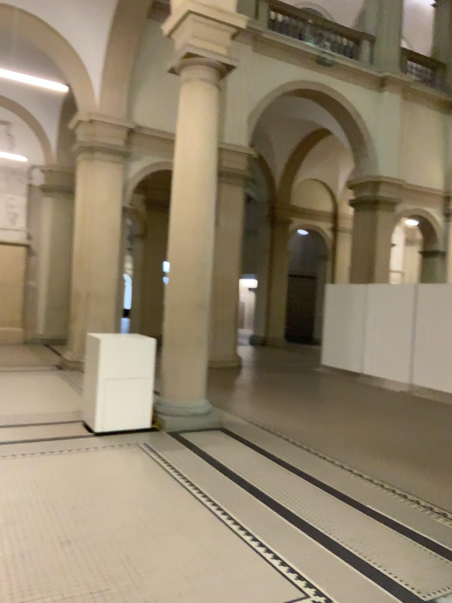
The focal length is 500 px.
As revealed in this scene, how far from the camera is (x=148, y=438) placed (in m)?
4.99

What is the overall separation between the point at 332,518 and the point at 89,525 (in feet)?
5.28

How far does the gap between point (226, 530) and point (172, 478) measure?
3.01 feet

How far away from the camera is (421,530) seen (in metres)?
3.36

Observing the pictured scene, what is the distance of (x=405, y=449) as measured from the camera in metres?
4.98

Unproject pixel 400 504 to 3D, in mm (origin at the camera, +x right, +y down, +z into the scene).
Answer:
(1291, 1521, 3762)

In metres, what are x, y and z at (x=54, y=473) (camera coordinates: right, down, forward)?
(-1.37, 1.37, 4.00)

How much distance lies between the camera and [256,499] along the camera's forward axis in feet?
12.1

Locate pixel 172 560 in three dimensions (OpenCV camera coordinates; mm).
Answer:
(-308, 1457, 2822)

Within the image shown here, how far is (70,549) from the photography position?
2883mm

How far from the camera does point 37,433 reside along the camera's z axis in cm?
482

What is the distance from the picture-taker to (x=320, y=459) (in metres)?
4.66

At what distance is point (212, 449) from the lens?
475 centimetres

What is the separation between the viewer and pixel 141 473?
4.09 metres
